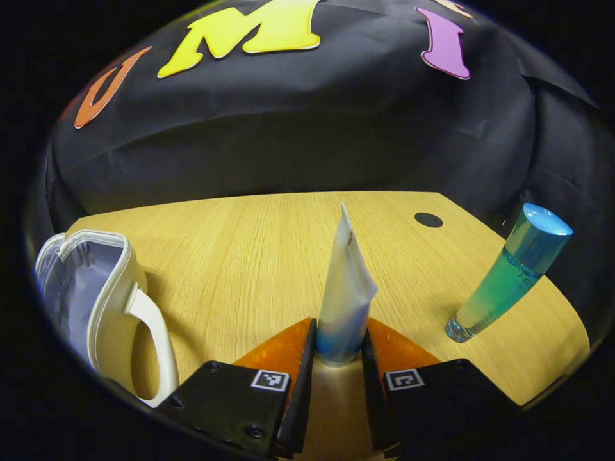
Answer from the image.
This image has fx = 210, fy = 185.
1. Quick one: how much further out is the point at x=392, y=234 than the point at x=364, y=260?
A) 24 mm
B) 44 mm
B)
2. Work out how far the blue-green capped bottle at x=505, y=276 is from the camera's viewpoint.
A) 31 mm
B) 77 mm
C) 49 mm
B)
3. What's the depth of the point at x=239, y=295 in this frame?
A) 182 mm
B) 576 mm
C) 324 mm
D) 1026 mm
A)
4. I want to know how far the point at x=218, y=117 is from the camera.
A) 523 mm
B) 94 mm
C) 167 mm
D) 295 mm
D)
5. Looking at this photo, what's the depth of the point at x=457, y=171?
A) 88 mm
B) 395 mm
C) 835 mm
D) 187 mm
B)
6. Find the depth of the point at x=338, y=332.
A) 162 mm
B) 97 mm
B)
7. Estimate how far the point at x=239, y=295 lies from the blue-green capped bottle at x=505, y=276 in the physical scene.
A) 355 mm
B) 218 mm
B)
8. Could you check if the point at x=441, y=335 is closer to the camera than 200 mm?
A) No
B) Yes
B)
